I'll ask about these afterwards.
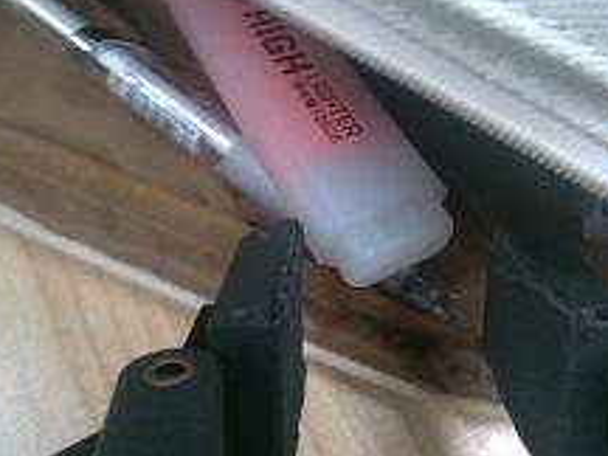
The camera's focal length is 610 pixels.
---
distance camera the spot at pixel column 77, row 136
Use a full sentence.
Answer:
The camera is separated from the spot at pixel column 77, row 136 by 5.2 inches.
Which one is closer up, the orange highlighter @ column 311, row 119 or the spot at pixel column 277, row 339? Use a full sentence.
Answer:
Out of the orange highlighter @ column 311, row 119 and the spot at pixel column 277, row 339, closest to the camera is the spot at pixel column 277, row 339.
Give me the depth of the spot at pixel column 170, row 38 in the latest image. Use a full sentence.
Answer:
The distance from the camera to the spot at pixel column 170, row 38 in the latest image comes out to 5.5 inches.
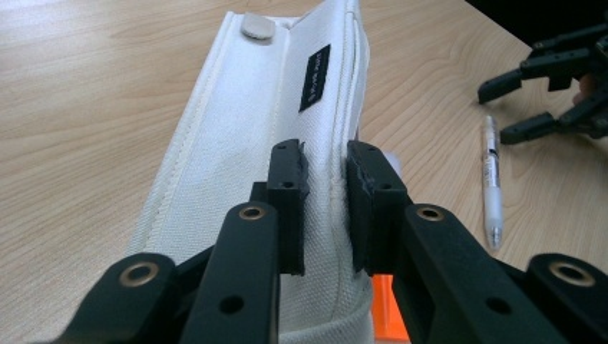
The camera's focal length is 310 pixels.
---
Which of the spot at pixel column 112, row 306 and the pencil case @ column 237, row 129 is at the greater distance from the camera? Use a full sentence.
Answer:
Of the pair the spot at pixel column 112, row 306 and the pencil case @ column 237, row 129, the one farther out is the pencil case @ column 237, row 129.
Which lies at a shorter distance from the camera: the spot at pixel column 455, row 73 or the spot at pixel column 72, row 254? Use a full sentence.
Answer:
Of the two, the spot at pixel column 455, row 73 and the spot at pixel column 72, row 254, the one nearest the camera is the spot at pixel column 72, row 254.
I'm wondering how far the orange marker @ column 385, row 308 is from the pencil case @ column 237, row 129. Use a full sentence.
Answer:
The Euclidean distance from the pencil case @ column 237, row 129 to the orange marker @ column 385, row 308 measures 5.2 inches.
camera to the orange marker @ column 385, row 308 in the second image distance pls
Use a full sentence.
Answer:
The depth of the orange marker @ column 385, row 308 in the second image is 6.4 inches.
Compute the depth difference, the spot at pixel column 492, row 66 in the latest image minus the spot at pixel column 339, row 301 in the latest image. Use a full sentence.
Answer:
The distance from the camera to the spot at pixel column 492, row 66 in the latest image exceeds that to the spot at pixel column 339, row 301 in the latest image by 11.2 inches.
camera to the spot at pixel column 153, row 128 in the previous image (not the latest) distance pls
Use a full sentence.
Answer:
The estimated depth of the spot at pixel column 153, row 128 in the previous image (not the latest) from the camera is 5.2 inches.
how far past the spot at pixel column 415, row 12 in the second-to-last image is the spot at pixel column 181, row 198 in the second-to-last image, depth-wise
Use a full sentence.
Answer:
The extra depth of the spot at pixel column 181, row 198 in the second-to-last image over the spot at pixel column 415, row 12 in the second-to-last image is 2.4 inches.
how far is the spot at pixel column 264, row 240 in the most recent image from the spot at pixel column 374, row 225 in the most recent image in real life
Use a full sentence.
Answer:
The distance of the spot at pixel column 374, row 225 in the most recent image from the spot at pixel column 264, row 240 in the most recent image is about 1.3 inches.
